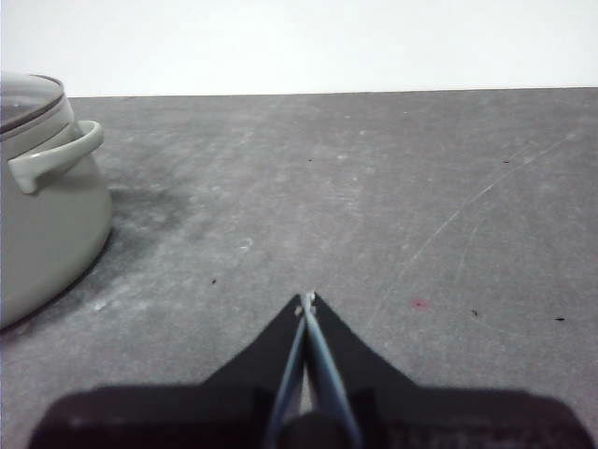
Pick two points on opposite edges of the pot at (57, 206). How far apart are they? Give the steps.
Physical span ≈ 17.2 cm
Edges: (55, 79), (55, 295)
Apparent span = 295 - 79 = 216 px
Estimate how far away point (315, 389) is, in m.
0.11
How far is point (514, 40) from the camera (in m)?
0.66
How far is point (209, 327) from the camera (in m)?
0.30
